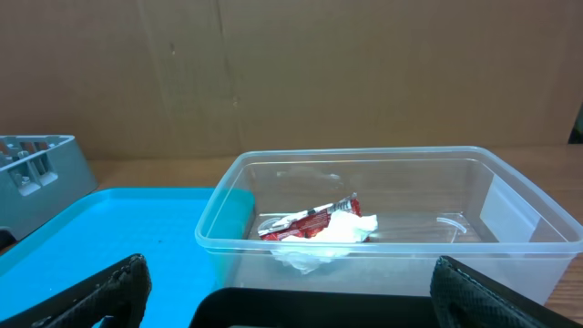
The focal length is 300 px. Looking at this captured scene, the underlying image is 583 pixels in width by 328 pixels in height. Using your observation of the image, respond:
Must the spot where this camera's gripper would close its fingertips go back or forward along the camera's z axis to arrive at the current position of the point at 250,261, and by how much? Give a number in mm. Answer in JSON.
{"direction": "forward", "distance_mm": 166}

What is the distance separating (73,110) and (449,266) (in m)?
0.770

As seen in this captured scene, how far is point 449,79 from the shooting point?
54.8 centimetres

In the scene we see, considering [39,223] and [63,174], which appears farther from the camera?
[63,174]

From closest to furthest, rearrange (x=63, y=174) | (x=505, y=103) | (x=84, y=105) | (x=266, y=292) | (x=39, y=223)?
(x=266, y=292) < (x=39, y=223) < (x=63, y=174) < (x=505, y=103) < (x=84, y=105)

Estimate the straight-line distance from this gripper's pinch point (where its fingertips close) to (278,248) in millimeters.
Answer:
152

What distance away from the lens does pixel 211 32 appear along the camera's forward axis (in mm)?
542

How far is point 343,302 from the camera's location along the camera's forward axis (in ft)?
0.825

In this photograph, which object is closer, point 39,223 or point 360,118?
point 39,223

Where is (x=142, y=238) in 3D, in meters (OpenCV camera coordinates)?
(-0.204, 0.106, 0.410)

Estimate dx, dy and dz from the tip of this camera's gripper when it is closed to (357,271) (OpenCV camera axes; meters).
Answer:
(0.059, 0.058, 0.157)

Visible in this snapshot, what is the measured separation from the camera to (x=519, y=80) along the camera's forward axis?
21.20 inches

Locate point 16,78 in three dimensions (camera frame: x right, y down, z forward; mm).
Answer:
(-572, -176, 616)

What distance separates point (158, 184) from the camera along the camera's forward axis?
1.845 ft

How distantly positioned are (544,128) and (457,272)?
0.679 metres

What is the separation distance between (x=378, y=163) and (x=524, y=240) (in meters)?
0.171

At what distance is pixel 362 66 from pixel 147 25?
16.00 inches

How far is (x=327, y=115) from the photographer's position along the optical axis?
1.960 feet

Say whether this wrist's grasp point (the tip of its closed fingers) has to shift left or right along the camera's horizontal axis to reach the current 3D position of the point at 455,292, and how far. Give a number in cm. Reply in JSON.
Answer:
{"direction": "right", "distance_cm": 4.7}

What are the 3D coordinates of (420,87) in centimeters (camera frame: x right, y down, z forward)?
(25.0, -14.3, 55.8)

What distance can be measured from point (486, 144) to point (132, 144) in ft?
2.495

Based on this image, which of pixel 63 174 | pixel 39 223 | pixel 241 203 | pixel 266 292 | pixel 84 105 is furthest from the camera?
pixel 84 105

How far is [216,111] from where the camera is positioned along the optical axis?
61.2cm

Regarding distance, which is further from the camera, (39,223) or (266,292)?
(39,223)

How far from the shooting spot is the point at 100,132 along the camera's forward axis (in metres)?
0.657

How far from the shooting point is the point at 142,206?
19.10 inches

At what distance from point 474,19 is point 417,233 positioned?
0.387 m
